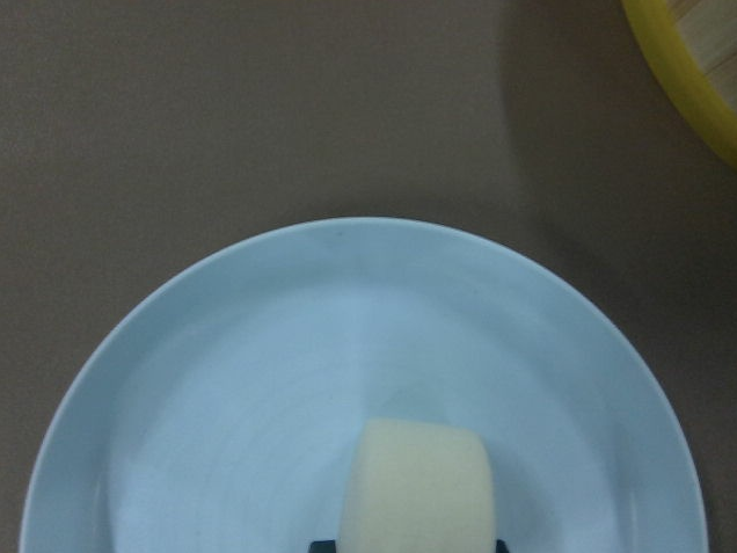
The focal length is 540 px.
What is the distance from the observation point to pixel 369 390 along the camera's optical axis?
0.167 meters

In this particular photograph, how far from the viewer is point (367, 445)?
14.0 cm

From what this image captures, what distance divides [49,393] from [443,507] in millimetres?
127

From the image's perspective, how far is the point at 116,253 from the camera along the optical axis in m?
0.172

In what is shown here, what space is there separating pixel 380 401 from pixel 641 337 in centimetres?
8.6

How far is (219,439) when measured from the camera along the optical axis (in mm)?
164

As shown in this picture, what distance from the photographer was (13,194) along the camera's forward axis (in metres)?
0.173

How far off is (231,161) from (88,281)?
0.059 metres

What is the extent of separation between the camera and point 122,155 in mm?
174

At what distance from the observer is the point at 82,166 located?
0.174 meters

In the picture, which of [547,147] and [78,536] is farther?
[547,147]

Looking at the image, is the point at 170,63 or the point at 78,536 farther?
the point at 170,63

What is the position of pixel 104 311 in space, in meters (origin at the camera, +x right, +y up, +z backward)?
(-0.084, -0.011, -0.171)

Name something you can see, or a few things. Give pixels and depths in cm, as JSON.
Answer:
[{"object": "plate", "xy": [345, 334], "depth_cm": 16.8}, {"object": "bun", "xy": [418, 486], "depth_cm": 13.0}]

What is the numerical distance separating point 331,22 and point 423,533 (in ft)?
0.508

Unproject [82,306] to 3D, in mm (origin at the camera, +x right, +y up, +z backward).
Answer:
(-91, -10, -171)

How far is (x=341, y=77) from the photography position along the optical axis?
0.580 ft
